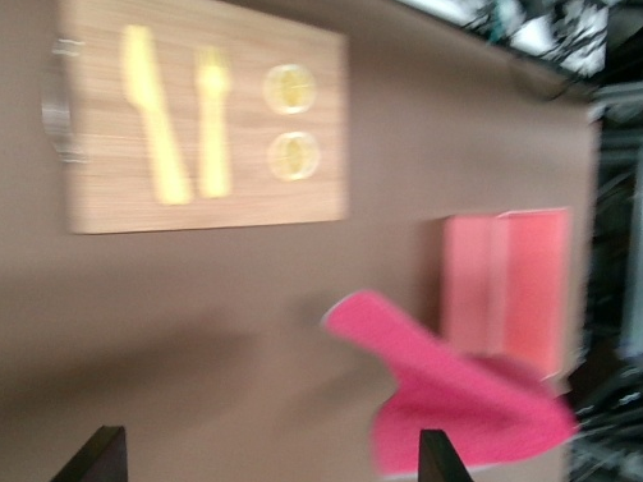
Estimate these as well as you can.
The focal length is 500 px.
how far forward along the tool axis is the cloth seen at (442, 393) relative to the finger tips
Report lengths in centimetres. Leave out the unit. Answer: 29.2
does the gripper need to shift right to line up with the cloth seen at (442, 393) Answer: yes
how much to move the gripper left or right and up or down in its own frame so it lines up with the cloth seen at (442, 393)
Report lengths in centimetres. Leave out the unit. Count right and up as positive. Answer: 13.8, -9.7
